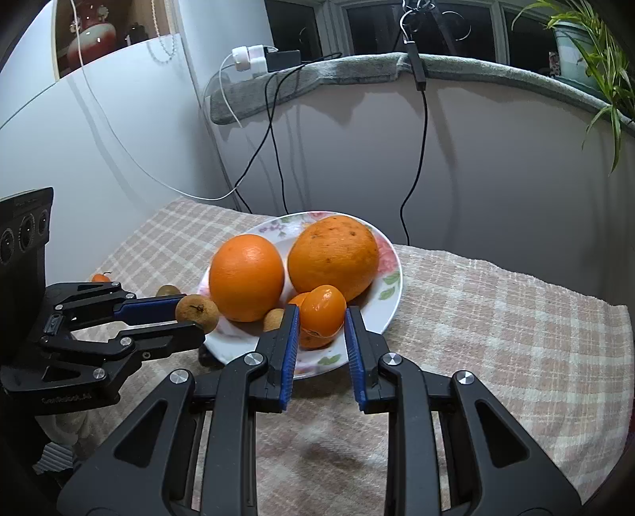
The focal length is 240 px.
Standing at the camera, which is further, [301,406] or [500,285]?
[500,285]

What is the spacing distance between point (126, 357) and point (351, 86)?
38.6 centimetres

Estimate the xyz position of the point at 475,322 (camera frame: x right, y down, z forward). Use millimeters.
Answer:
(128, 59, 165)

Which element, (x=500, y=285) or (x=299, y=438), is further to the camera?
(x=500, y=285)

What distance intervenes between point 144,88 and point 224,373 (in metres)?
0.569

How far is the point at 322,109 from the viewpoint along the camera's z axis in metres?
0.344

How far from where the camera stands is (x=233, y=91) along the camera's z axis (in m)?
0.391

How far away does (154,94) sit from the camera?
0.353 metres

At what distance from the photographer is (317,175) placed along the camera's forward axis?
0.445 meters

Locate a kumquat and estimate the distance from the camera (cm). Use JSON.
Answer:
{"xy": [322, 309], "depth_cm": 11.8}

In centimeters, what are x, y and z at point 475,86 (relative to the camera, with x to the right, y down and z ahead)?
(19.1, -20.1, 20.2)

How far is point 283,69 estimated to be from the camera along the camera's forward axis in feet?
1.161

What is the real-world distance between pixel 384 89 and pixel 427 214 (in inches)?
8.19

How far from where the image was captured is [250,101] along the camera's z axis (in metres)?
0.389

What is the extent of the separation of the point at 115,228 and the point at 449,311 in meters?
0.572

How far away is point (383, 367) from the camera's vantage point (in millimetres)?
75

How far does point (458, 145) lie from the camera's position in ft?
0.887

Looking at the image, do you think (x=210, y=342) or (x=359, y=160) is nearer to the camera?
(x=210, y=342)
